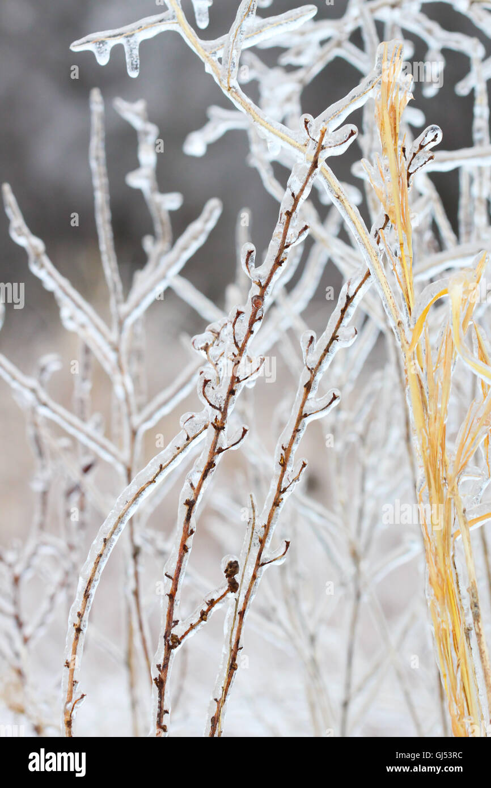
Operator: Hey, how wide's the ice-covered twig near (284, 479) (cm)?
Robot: 0.8 centimetres.
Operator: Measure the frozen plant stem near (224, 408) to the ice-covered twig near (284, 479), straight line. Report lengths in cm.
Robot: 3.4 centimetres.
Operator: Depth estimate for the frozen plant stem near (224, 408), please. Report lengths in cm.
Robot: 27.3 centimetres.
